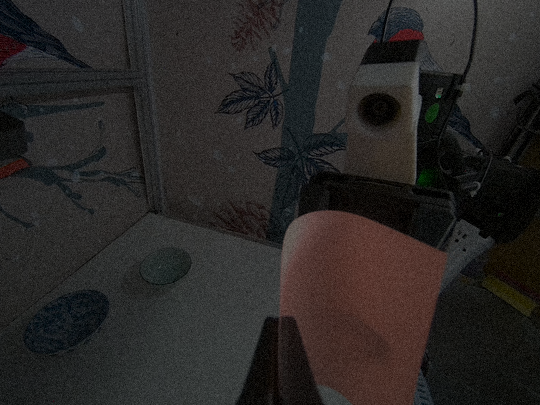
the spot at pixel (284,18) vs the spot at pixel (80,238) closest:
spot at pixel (284,18)
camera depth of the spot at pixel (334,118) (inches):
24.5
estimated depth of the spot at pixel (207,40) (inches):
23.8
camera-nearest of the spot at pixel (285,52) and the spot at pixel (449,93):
spot at pixel (449,93)
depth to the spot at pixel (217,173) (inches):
30.8
